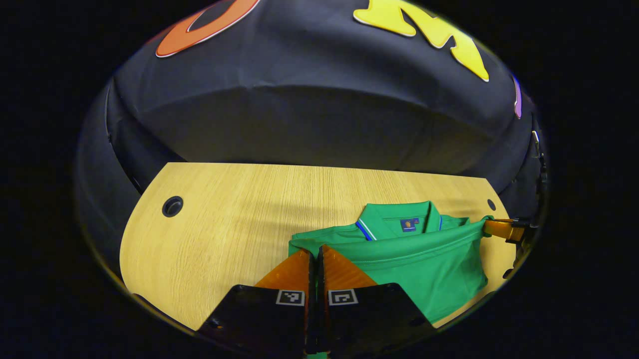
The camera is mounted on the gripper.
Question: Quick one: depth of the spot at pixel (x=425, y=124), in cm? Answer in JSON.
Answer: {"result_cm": 23.3}

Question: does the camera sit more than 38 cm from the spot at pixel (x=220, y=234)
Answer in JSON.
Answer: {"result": false}

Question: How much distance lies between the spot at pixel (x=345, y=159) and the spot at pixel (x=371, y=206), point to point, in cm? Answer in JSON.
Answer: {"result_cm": 11.9}

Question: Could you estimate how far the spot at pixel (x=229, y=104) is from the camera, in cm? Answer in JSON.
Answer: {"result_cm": 20.6}

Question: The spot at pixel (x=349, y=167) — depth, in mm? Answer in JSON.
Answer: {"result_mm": 324}

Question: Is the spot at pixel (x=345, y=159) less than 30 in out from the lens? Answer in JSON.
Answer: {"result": true}

